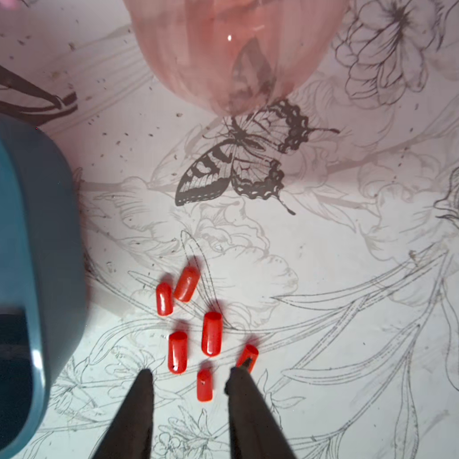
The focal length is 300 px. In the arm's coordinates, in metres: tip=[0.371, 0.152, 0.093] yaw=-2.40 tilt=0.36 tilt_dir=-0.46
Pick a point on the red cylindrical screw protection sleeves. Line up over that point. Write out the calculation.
Red cylindrical screw protection sleeves: at (211, 333)
Where the gripper would land: (213, 287)
Error right in the image ≈ 0.000 m
Error up in the image ≈ -0.022 m
Image right, in the arm's axes = (cos(yaw), sin(yaw)) = (cos(-2.40), sin(-2.40)) = (-0.737, -0.675)
Image up, in the arm's axes = (-sin(yaw), cos(yaw)) = (0.675, -0.737)
Move = error right × image right + error up × image up = 0.000 × (-0.737, -0.675) + (-0.022) × (0.675, -0.737) = (-0.015, 0.016) m
New position = tip + move = (0.371, 0.152) + (-0.015, 0.016) = (0.356, 0.168) m
Length of the move = √((-0.015)² + 0.016²) = 0.022 m
Lined up before the move (within 0.02 m)? 0.022 ≥ 0.02, so no
